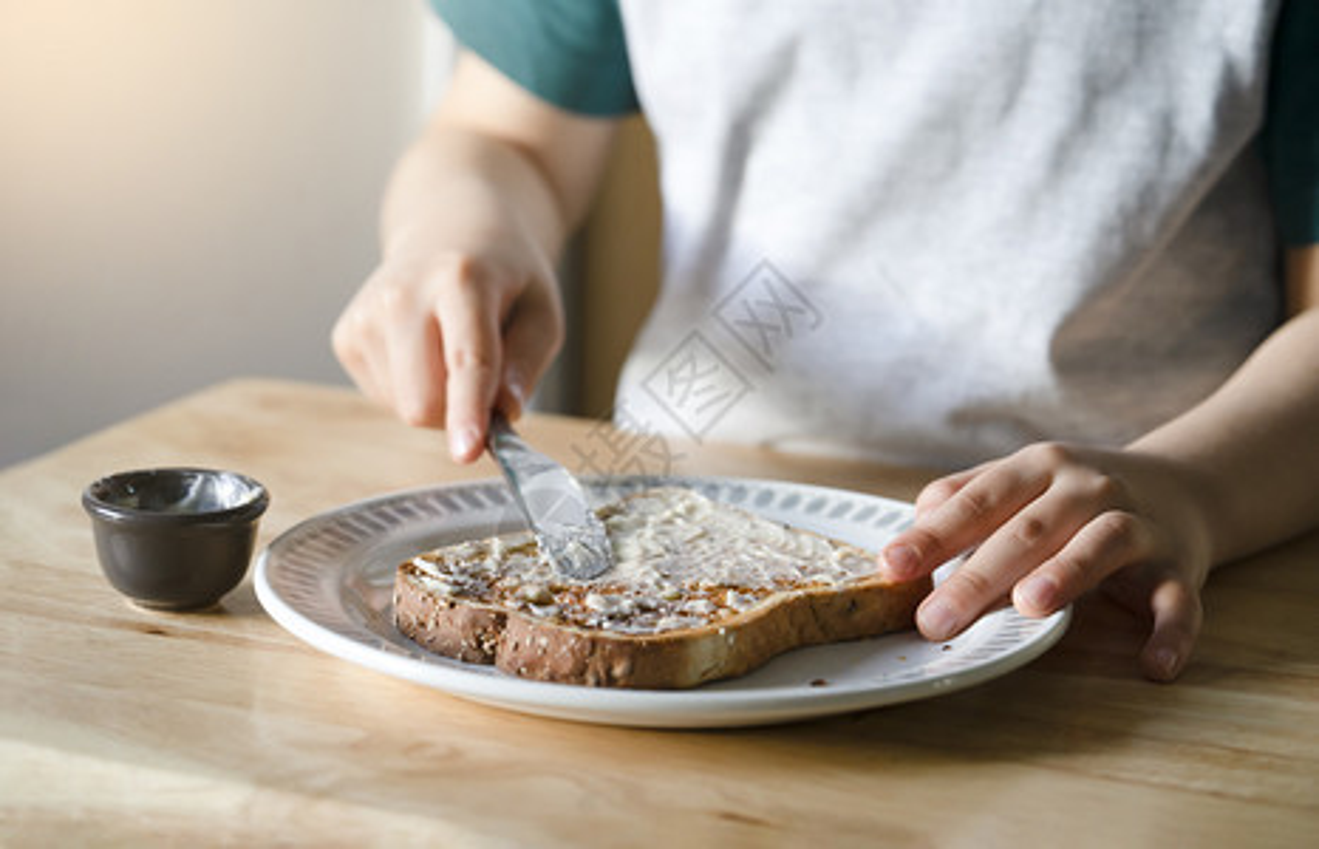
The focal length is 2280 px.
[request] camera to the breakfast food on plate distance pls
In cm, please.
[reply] about 63.5 centimeters
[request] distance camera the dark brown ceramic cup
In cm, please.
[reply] about 63.0 centimeters
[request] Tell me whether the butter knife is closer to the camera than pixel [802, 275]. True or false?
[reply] true
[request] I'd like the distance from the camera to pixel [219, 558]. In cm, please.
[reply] about 64.1 centimeters
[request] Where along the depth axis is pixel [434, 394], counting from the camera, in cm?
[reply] about 75.8 centimeters
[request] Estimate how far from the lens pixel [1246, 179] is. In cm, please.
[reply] about 85.5 centimeters
